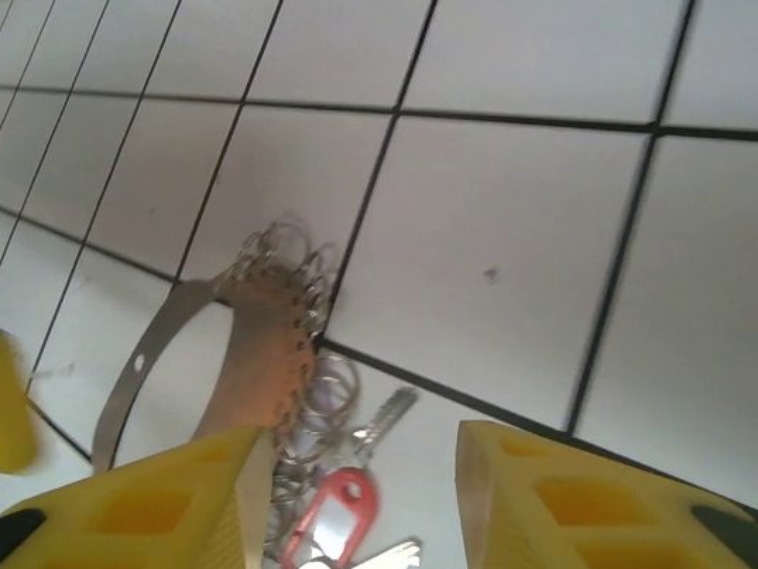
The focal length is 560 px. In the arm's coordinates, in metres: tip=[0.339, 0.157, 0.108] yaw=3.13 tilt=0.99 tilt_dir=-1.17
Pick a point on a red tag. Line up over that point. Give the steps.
Red tag: at (331, 523)
Spot straight below the gripper: (533, 464)
Offset right in the image ≈ -0.076 m
Offset up in the image ≈ -0.017 m
Image right, in the arm's axes = (cos(yaw), sin(yaw)) = (cos(3.13), sin(3.13)) = (-1.000, 0.012)
Image up, in the arm's axes = (-sin(yaw), cos(yaw)) = (-0.012, -1.000)
Move = offset right * image right + offset up * image up = -0.076 * (-1.000, 0.012) + (-0.017) * (-0.012, -1.000) = (0.076, 0.016) m
New position = tip + move = (0.339, 0.157) + (0.076, 0.016) = (0.415, 0.173) m
Length of the move = sqrt(0.076^2 + 0.016^2) = 0.078 m
Lined up already (within 0.02 m)? 0.078 >= 0.02, so no
